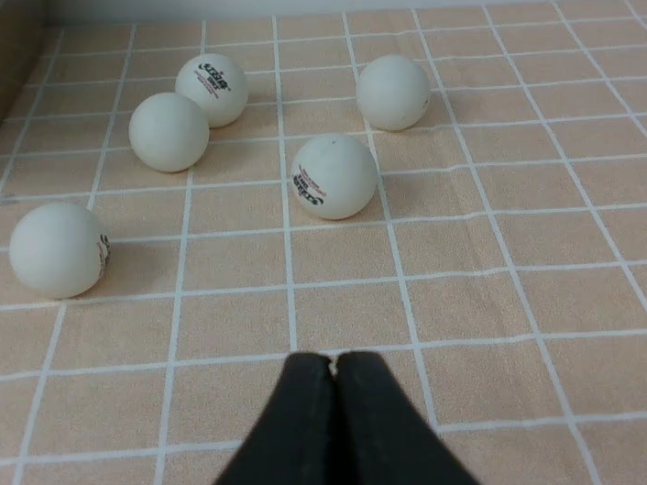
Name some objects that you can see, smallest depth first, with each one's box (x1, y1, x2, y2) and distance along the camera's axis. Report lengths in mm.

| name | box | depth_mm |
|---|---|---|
| white ball | [9, 203, 110, 300] | 332 |
| white ball | [291, 134, 378, 220] | 365 |
| white ball | [128, 93, 210, 172] | 405 |
| white ball | [356, 54, 431, 131] | 428 |
| white ball | [175, 53, 249, 128] | 433 |

